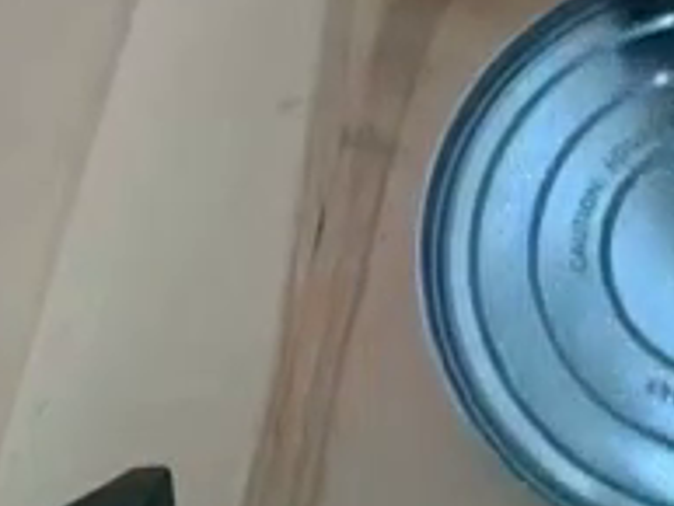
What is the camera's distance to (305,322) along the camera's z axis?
189 mm

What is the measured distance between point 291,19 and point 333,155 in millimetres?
27

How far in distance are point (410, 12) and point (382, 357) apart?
61 millimetres

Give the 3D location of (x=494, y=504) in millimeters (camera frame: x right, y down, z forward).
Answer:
(25, 40, 177)

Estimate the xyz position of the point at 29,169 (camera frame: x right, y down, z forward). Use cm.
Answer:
(-5.5, -1.5, 20.5)

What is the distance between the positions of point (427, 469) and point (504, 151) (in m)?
0.055

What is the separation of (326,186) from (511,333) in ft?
0.180

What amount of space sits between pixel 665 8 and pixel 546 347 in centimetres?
4.9

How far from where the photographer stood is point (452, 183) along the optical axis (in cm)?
15.6

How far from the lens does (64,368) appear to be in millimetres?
195

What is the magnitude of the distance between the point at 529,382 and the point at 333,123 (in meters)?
0.068

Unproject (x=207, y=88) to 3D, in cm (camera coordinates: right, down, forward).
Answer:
(-2.3, -2.9, 20.3)

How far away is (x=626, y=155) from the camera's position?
152mm

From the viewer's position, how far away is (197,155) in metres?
0.200

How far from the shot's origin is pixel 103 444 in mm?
191

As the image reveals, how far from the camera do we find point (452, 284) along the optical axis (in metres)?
0.154

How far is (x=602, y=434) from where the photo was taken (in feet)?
0.474

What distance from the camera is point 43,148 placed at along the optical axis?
206 millimetres
